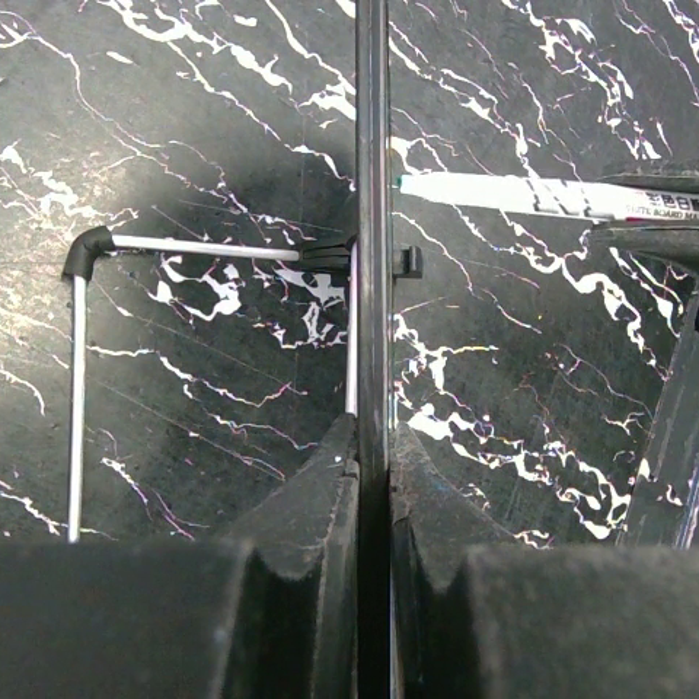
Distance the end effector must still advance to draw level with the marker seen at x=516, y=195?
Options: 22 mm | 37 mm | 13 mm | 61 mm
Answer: 61 mm
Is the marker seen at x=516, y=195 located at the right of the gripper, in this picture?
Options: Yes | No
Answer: Yes
